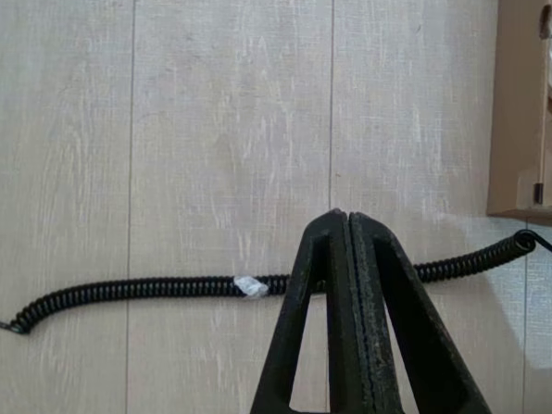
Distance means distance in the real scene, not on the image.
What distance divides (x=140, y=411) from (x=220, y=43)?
39.3cm

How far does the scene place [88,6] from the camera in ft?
2.142

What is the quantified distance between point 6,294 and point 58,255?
67 mm

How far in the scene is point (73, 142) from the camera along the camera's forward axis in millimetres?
638

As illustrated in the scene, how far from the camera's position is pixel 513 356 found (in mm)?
614

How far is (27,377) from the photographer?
61.5cm

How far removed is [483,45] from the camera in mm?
647

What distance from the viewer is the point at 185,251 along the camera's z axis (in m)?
0.628

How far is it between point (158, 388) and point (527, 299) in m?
0.396

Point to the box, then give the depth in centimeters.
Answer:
[517,104], 59.0 centimeters

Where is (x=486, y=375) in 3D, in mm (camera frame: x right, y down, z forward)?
(220, 177, 611)

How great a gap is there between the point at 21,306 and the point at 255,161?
0.284 meters

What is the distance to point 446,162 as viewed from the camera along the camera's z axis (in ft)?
2.086

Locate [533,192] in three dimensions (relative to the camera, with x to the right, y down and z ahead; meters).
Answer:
(0.231, -0.013, 0.538)

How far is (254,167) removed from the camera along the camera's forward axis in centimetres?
63.6
